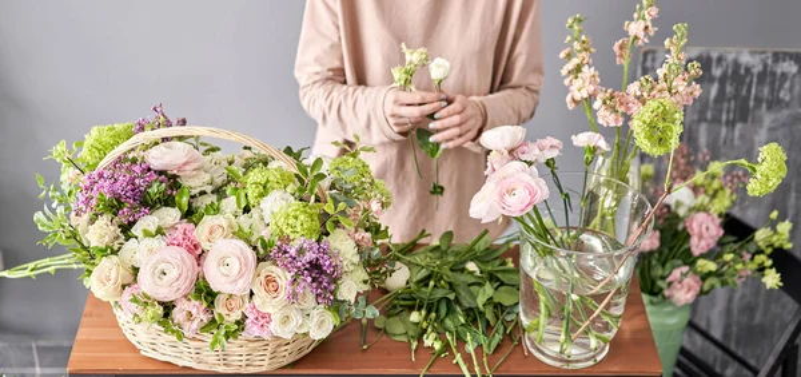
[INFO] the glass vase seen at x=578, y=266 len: 0.30 meters
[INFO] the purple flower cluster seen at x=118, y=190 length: 0.14 meters
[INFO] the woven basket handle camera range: 1.83 meters
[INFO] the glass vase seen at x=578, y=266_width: 0.17 meters
